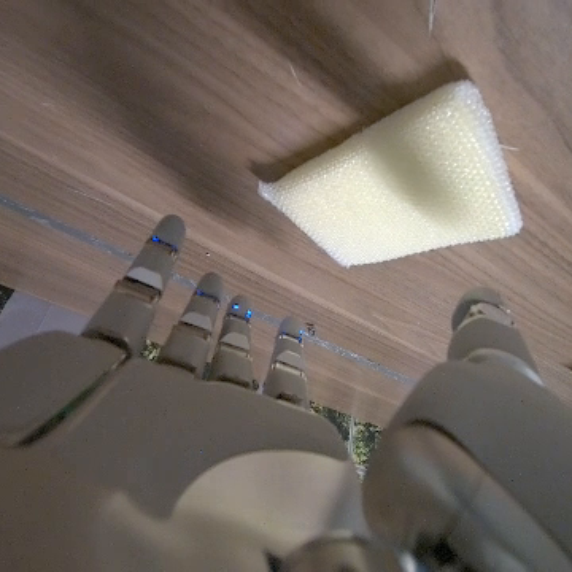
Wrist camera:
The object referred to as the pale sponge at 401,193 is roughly 9.4 cm long.
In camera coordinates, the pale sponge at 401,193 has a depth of 15.8 cm.
